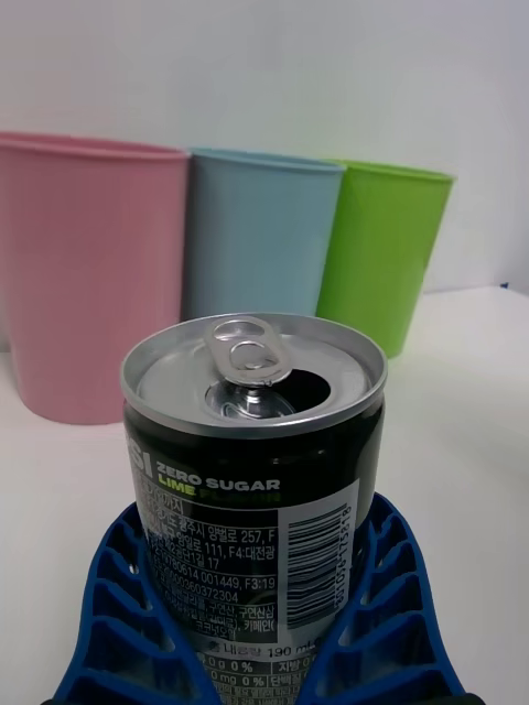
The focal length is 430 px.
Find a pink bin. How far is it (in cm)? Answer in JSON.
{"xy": [87, 253], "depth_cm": 30.9}
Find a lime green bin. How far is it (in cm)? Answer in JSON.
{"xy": [382, 238], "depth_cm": 47.4}
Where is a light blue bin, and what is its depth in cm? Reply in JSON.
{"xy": [247, 231], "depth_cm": 38.6}
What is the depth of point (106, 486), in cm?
31.9
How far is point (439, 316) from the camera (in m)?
0.713
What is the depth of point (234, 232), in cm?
38.8
